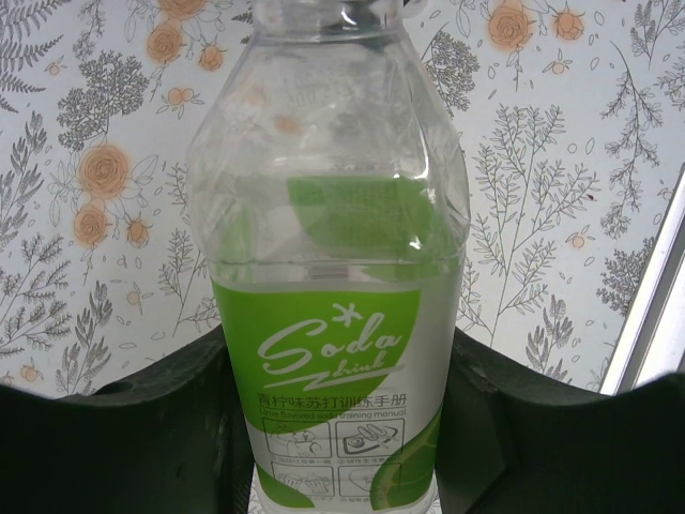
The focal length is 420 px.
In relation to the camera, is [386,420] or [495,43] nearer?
[386,420]

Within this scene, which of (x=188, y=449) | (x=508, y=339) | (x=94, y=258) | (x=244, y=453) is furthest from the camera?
(x=94, y=258)

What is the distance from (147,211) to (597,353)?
0.327 m

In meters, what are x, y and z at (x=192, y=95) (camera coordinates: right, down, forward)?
(-0.108, -0.120, 0.308)

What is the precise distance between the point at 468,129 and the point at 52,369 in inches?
13.74

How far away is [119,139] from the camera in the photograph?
31.3 cm

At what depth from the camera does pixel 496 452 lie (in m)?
0.066

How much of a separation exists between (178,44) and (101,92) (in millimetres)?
70

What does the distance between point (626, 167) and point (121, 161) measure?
1.165 ft

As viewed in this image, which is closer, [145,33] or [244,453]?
[244,453]

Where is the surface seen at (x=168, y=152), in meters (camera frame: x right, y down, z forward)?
(-0.126, -0.078, 0.308)

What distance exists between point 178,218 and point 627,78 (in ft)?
1.062

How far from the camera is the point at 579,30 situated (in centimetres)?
28.0

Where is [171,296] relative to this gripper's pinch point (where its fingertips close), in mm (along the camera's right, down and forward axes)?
(-122, 9, 154)

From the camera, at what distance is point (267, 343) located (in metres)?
0.084

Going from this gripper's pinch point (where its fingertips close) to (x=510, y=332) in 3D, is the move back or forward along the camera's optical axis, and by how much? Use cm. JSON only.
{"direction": "forward", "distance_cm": 12.8}

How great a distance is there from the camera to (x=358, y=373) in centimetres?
8.6

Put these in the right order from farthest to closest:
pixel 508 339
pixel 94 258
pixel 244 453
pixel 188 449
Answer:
1. pixel 94 258
2. pixel 508 339
3. pixel 244 453
4. pixel 188 449

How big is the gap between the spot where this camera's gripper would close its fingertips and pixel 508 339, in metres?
0.173

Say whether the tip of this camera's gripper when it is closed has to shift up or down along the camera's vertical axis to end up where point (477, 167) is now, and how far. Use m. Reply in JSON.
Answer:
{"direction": "up", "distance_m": 0.080}

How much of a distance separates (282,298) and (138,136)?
28.8 centimetres

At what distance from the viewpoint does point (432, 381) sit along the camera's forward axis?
0.093 meters

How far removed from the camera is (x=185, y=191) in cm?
30.5

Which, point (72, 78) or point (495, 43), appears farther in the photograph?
point (72, 78)

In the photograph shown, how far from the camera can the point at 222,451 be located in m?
0.094

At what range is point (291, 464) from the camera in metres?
0.099

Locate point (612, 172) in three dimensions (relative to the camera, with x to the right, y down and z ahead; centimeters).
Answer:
(18.1, -5.6, 27.4)
